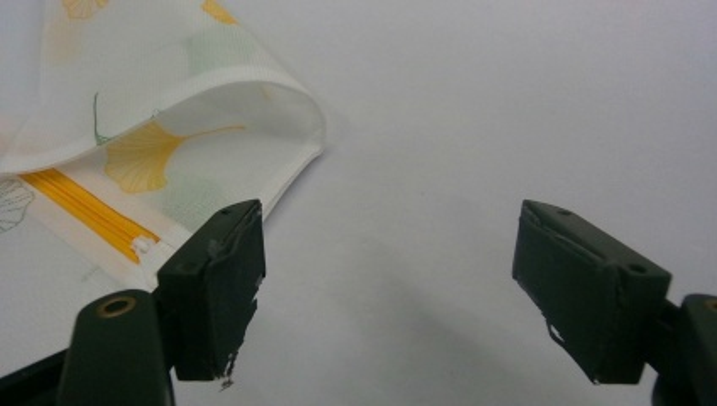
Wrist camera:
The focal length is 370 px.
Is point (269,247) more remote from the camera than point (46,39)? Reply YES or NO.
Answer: NO
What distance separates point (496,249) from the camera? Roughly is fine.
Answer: 15 cm
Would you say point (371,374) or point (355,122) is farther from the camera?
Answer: Point (355,122)
